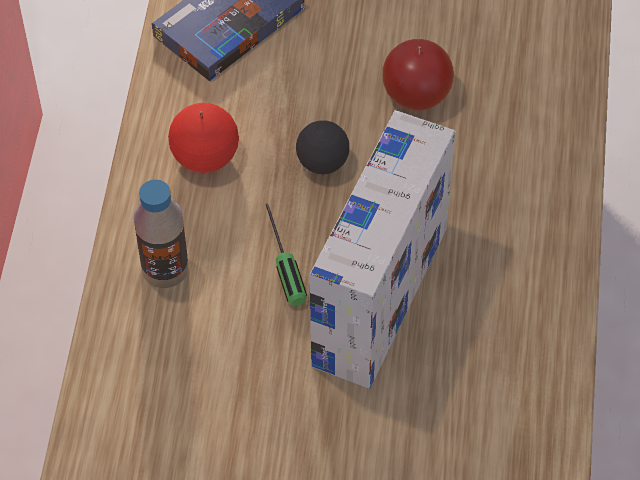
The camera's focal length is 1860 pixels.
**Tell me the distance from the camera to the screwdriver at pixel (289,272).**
1.88 metres

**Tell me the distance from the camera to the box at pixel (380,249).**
1.71 metres

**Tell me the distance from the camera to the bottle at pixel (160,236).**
1.82 metres

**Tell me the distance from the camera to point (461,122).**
2.01 metres

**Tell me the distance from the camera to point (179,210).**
1.82 metres

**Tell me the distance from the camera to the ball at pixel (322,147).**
1.93 metres

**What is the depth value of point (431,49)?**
1.98 metres

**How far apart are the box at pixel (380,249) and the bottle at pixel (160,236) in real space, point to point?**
0.24 metres

